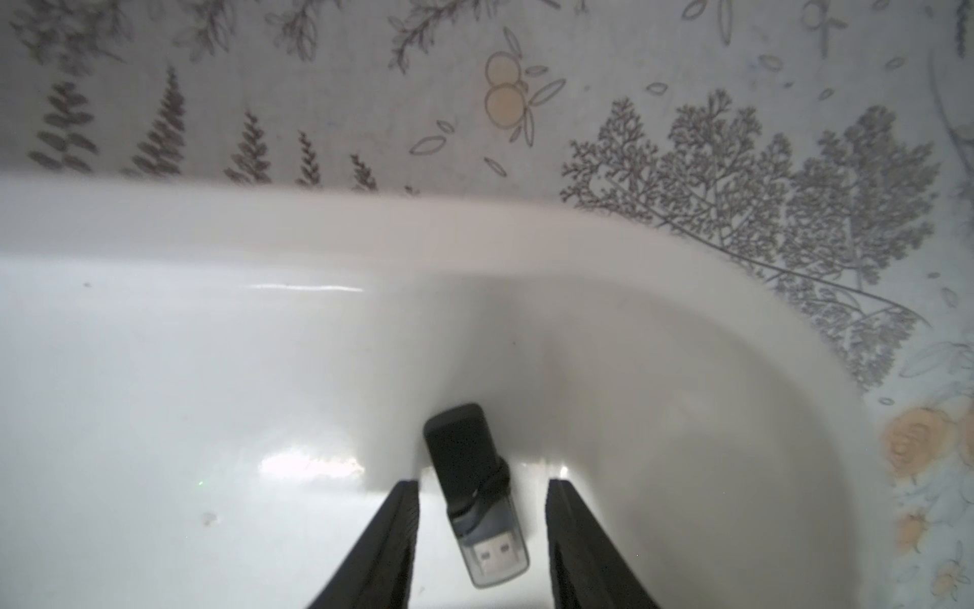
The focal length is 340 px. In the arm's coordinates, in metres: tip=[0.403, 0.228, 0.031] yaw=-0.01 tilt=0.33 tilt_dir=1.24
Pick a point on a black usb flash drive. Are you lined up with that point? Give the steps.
Black usb flash drive: pixel (471, 490)
Spot straight below the gripper: (484, 497)
Offset right in the picture ≈ -0.003 m
Offset up in the picture ≈ 0.002 m
Picture right, in the arm's axes = (cos(yaw), sin(yaw)) = (cos(-0.01), sin(-0.01)) = (1.000, -0.010)
Picture up, in the arm's axes = (-sin(yaw), cos(yaw)) = (0.010, 1.000)
Move = offset right · picture right + offset up · picture up = -0.003 · (1.000, -0.010) + 0.002 · (0.010, 1.000) = (-0.003, 0.002) m
Target = tip + move = (0.403, 0.228) + (-0.003, 0.002) = (0.400, 0.230) m
Length of the move = √((-0.003)² + 0.002²) = 0.004 m
Lined up (within 0.02 m)? 0.004 < 0.02, so yes
